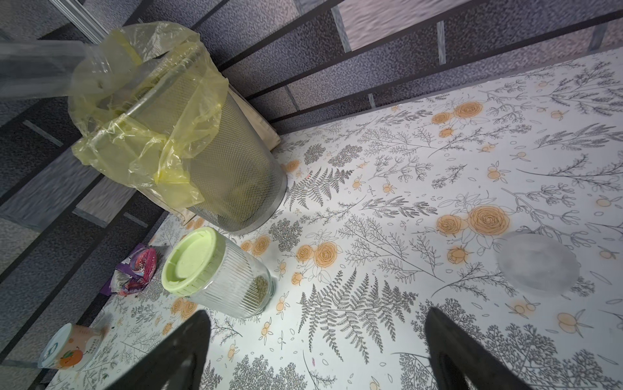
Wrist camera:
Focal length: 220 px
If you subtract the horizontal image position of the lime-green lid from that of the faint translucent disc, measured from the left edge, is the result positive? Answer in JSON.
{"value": "yes"}
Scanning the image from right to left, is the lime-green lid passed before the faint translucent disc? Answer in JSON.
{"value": "no"}
